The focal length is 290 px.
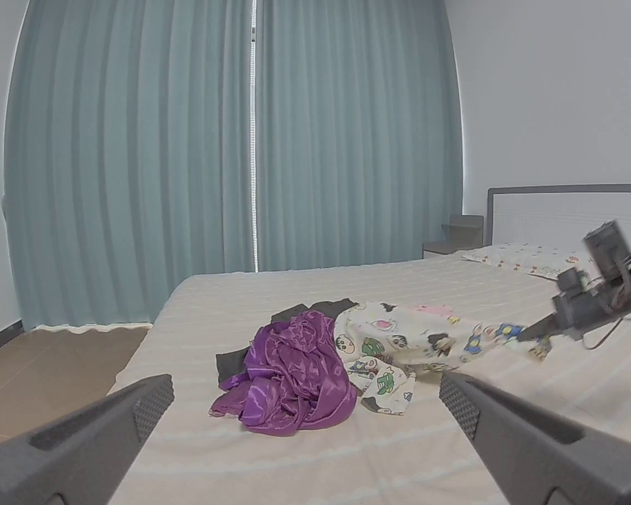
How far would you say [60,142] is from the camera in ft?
4.239

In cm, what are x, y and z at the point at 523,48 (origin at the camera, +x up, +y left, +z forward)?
(129.1, -136.1, 132.8)

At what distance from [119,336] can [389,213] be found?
6.525 ft

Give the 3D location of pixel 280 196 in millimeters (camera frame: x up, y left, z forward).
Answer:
(346, 215, 1739)

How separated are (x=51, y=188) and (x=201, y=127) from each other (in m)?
1.043

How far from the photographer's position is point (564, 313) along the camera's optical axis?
1.070 ft

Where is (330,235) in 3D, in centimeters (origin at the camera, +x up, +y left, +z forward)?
(11.0, -9.8, 186.8)

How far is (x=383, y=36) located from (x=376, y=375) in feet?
7.364

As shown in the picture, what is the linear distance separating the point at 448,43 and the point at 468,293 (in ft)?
7.031

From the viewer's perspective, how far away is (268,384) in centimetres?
44.9

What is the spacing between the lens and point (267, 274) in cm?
141.0

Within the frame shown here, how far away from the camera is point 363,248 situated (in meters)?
1.949

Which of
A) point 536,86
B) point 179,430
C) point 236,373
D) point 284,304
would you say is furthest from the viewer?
point 536,86

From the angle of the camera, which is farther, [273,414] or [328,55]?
[328,55]

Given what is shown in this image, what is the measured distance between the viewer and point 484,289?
106.2 centimetres

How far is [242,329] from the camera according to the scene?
767mm

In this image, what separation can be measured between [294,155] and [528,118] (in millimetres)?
1533

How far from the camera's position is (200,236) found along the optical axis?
5.402ft

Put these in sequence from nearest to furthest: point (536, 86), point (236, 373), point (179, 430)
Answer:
point (179, 430) → point (236, 373) → point (536, 86)

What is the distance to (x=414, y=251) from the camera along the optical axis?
209.3cm

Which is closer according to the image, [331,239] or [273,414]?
[273,414]

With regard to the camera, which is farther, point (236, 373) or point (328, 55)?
point (328, 55)

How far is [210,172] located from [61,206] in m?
0.991
